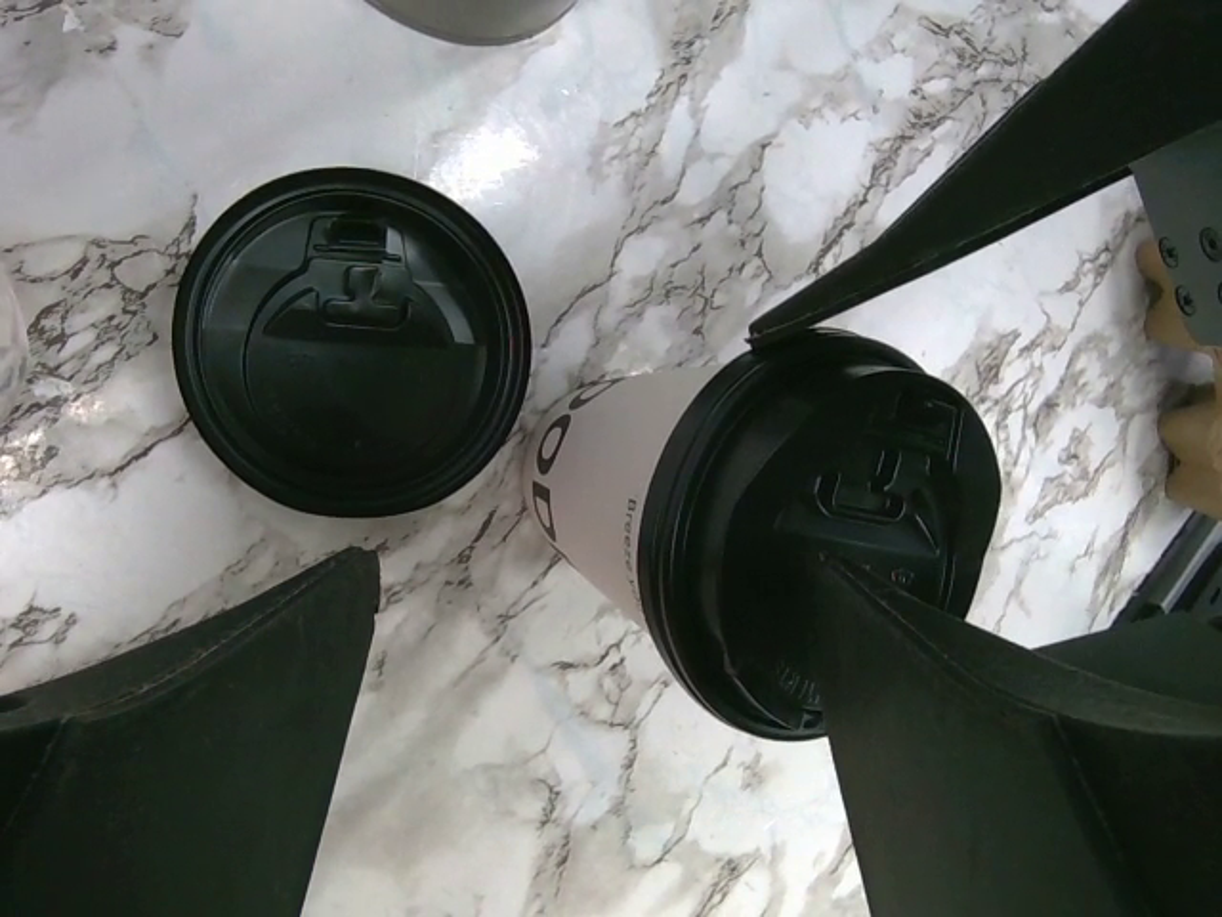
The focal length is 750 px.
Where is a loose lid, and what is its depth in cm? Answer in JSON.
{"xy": [354, 339], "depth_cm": 20.8}
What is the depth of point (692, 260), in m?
0.271
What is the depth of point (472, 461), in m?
0.219
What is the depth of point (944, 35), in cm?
32.8
